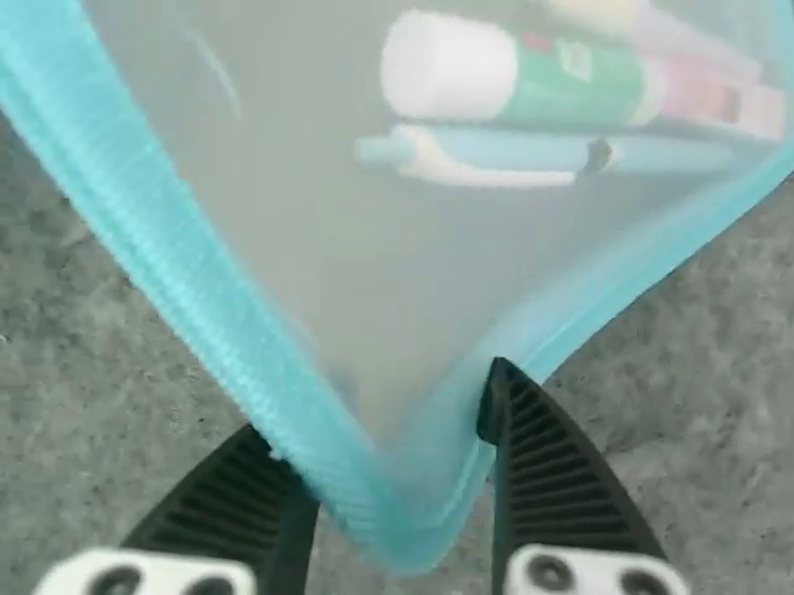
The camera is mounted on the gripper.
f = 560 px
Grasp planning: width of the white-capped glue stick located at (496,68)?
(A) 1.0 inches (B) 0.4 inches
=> (A) 1.0 inches
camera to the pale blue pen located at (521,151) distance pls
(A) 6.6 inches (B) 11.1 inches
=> (A) 6.6 inches
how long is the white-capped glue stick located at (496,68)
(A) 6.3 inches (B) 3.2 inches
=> (B) 3.2 inches
